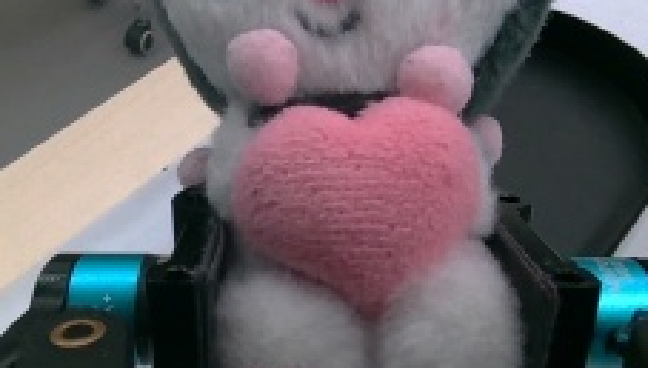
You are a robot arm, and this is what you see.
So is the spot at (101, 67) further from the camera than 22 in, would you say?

Yes

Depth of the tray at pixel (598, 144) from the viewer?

14.5 in

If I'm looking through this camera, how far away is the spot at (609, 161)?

14.2 in

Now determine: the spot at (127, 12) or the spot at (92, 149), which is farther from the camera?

The spot at (127, 12)

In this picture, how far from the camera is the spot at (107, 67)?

51.4 in

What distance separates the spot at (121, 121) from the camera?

15.3 in

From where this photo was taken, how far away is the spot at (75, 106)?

48.6 in

